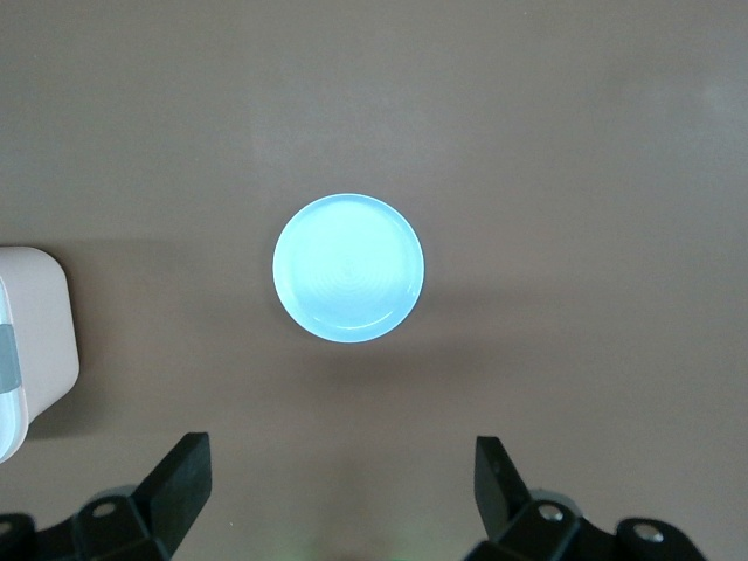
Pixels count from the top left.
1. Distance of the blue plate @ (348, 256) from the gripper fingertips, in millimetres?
415 millimetres
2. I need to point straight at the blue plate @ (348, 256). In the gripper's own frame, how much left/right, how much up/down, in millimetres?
left 20 millimetres / up 45 millimetres
